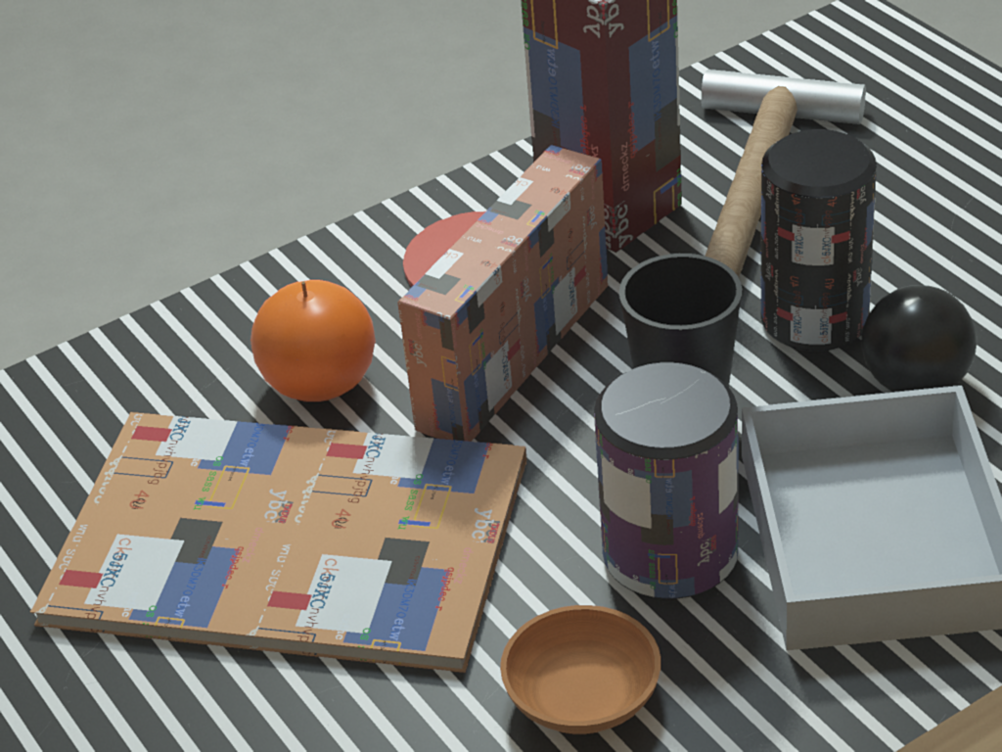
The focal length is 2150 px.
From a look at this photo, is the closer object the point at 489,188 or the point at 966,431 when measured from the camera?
the point at 966,431

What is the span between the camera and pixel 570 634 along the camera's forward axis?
1.123m

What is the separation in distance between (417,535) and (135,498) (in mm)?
168

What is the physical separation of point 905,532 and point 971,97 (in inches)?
17.23

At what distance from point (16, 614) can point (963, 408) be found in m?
0.536

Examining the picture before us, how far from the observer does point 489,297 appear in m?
1.226

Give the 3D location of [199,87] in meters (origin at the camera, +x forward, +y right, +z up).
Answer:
(3.108, -0.436, 0.416)

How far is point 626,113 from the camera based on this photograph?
1.333 m

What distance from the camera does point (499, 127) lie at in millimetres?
2972

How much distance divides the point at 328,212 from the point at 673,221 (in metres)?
1.482

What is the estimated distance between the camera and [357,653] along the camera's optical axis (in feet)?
3.723

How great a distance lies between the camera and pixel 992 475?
45.48 inches

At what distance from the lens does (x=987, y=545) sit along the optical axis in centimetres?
116.2

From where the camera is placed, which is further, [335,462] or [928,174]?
[928,174]

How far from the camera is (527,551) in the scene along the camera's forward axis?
3.900 feet

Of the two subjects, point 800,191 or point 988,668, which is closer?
point 988,668

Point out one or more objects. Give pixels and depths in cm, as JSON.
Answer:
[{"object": "tray", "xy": [876, 517], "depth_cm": 118.5}, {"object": "bowl", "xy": [580, 668], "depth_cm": 111.5}]

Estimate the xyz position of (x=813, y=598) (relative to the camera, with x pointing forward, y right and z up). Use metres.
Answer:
(1.097, 0.159, -0.113)
